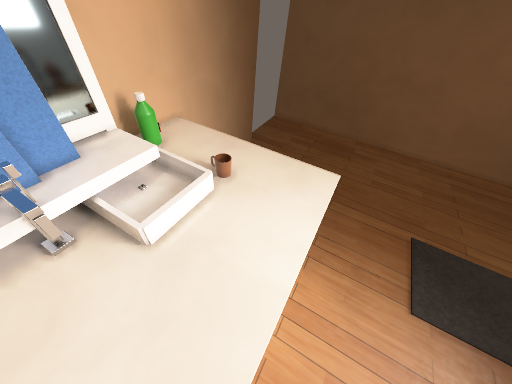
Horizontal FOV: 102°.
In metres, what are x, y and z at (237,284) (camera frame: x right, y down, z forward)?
(-0.060, 0.299, 0.669)

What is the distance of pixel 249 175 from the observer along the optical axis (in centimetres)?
107.5

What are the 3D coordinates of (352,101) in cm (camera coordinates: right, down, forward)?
(140.1, -131.4, 300.9)

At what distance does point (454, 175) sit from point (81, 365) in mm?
3884

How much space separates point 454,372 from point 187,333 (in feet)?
5.56

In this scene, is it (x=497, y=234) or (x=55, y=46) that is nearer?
(x=55, y=46)

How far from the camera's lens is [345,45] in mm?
2683

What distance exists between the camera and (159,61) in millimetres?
1225

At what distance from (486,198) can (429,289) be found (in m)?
1.80

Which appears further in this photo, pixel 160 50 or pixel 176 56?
pixel 176 56

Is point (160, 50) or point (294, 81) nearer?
point (160, 50)

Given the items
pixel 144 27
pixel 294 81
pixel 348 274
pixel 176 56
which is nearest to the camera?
pixel 144 27

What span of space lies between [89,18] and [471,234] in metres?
3.28

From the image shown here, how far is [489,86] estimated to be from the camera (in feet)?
7.46

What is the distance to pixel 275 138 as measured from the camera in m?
3.14

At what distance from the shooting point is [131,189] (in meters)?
0.93

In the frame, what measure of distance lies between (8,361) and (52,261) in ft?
0.87

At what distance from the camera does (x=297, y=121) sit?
11.813 feet

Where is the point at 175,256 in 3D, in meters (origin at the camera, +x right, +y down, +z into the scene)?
(-0.281, 0.225, 0.723)

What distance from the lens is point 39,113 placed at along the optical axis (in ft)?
2.18

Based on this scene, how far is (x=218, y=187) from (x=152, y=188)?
0.967 ft

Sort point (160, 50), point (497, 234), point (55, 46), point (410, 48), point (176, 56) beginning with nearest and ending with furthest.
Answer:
point (55, 46), point (160, 50), point (176, 56), point (497, 234), point (410, 48)

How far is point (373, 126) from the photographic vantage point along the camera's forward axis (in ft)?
10.04
